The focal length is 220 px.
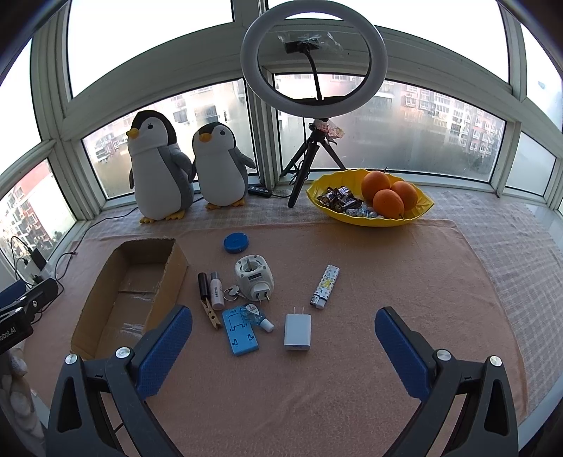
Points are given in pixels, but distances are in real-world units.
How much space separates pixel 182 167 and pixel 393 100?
0.586 metres

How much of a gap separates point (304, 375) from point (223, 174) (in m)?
0.438

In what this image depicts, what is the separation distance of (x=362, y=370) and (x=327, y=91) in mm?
585

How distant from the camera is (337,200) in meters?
0.475

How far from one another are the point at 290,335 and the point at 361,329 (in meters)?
0.104

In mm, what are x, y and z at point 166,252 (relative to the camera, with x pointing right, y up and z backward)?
(-227, -17, -385)

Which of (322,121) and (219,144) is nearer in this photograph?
(322,121)

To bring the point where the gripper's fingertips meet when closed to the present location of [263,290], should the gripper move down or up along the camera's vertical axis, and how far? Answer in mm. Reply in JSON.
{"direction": "down", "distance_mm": 32}

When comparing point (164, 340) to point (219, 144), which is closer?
point (164, 340)

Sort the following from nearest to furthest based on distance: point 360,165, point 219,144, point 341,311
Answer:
point 341,311 → point 219,144 → point 360,165

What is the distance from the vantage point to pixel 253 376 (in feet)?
0.809

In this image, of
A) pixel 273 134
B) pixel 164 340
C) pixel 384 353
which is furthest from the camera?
pixel 273 134

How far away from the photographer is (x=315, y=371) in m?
0.247

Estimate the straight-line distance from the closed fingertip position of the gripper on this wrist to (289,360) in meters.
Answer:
0.177

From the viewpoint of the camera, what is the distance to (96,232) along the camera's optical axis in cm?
53.5

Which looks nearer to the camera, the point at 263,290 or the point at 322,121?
the point at 263,290

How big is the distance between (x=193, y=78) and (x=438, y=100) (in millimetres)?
666

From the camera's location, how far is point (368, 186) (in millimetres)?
472

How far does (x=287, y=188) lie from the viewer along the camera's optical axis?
57.6cm

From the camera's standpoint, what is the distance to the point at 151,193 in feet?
1.568

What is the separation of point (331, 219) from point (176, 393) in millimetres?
438

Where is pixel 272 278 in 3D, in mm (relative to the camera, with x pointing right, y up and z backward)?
(-15, -54, -334)

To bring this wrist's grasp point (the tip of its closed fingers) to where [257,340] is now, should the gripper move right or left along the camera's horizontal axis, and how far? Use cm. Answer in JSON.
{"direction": "left", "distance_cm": 3.7}

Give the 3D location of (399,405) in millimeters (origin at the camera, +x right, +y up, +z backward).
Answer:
(150, -208, -191)

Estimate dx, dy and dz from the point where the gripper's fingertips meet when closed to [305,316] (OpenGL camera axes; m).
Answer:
(0.030, -0.063, -0.157)

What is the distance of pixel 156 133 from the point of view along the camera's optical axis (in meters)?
0.406

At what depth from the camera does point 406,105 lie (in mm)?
442
